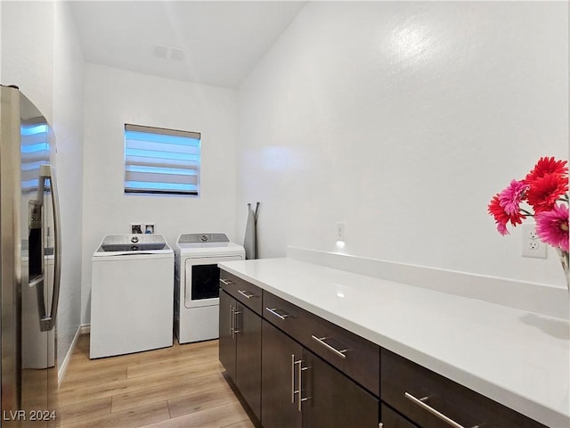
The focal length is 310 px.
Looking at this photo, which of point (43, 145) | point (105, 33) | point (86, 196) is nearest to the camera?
point (43, 145)

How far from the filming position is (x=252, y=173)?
11.2 feet

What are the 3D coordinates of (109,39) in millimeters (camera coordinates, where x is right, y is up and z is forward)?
(-1600, 1583, 2818)

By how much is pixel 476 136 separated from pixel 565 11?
0.44m

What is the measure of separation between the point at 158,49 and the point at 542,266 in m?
3.31

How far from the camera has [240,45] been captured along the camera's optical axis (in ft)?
9.61

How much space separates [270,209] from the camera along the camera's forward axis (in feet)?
9.71

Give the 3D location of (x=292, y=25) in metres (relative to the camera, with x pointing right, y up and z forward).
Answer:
(0.06, 1.58, 2.59)

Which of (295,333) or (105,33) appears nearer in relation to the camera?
(295,333)

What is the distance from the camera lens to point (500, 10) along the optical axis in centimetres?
114

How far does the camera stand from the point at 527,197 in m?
0.84

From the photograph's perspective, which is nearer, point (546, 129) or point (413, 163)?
point (546, 129)

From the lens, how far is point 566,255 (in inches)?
30.8

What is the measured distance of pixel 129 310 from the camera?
273cm

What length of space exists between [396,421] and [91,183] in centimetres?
347

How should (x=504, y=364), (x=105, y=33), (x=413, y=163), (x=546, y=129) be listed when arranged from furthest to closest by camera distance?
(x=105, y=33), (x=413, y=163), (x=546, y=129), (x=504, y=364)

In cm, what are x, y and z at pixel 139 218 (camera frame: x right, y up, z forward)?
(-162, -5, 345)

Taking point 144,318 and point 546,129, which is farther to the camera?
point 144,318

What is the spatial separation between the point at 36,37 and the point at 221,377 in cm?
248

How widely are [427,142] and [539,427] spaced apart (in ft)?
3.75

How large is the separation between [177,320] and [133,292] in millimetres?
554

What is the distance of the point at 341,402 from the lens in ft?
3.41

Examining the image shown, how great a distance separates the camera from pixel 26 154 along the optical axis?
1038 mm
